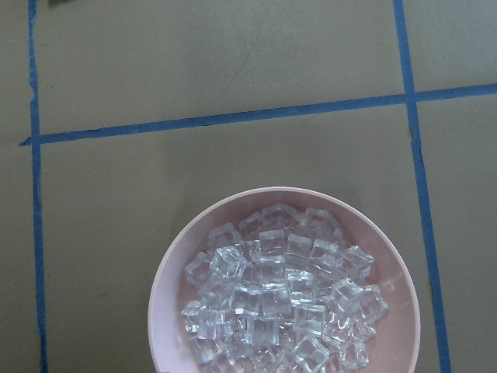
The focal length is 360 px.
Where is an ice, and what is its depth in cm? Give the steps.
Location: (190, 312)
Opposite edges: (181, 311), (198, 318)
Apparent size = √((198 − 181)² + (318 − 311)²) = 18 px
Actual size ≈ 1.7 cm
Depth = focal length × actual size / apparent size = 360 × 1.7 / 18 = 34.0 cm
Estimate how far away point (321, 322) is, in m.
0.308
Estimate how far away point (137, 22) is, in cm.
40.0
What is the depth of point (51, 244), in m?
0.387
